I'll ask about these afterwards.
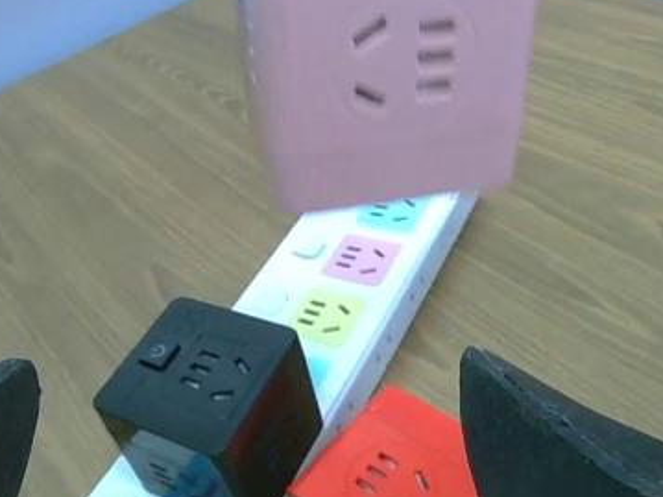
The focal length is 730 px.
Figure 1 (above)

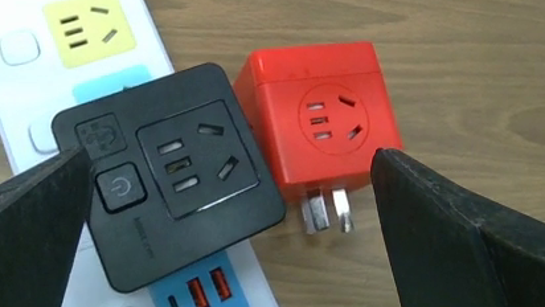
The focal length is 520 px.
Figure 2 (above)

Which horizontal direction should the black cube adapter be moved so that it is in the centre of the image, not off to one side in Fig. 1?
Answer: right
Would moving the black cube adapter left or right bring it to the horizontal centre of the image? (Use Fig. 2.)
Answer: right
